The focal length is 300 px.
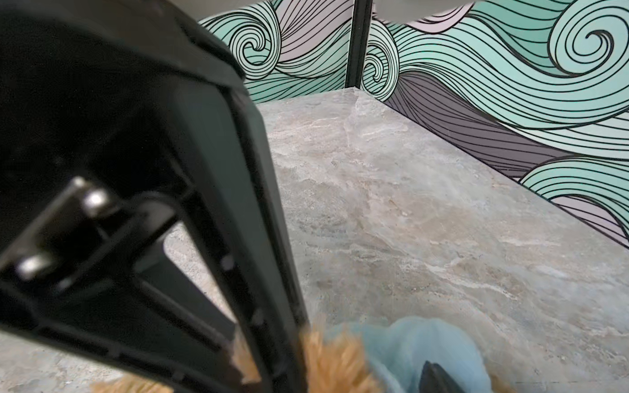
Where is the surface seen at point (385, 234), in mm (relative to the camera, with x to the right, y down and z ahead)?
(87, 45, 370)

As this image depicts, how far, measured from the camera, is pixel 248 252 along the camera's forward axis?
0.06 m

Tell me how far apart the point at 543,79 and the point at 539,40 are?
2.05 inches

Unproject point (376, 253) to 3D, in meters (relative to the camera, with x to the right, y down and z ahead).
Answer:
(0.071, 0.062, 0.345)

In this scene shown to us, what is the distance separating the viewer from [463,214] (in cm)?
41.0

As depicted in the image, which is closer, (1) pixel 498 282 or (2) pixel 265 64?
(1) pixel 498 282

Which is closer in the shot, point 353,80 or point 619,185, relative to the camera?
point 619,185

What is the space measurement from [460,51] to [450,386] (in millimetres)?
602

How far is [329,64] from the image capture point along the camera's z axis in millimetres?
747

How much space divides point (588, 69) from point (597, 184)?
0.15 m

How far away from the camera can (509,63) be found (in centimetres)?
49.2

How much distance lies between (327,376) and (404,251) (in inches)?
11.72

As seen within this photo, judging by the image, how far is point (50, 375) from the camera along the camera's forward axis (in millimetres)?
227

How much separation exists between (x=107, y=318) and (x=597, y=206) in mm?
580

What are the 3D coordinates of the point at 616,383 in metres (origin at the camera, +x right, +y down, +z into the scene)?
(0.256, 0.150, 0.250)

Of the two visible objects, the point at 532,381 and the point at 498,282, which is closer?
the point at 532,381

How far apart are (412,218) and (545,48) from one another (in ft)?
1.03

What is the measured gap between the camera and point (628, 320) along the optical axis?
11.77 inches

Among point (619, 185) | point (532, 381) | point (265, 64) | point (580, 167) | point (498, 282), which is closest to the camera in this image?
point (532, 381)

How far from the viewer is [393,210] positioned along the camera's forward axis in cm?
40.7

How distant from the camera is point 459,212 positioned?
41.2cm

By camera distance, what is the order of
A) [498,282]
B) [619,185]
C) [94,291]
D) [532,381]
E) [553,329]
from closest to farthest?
[94,291] → [532,381] → [553,329] → [498,282] → [619,185]

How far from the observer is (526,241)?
1.236ft
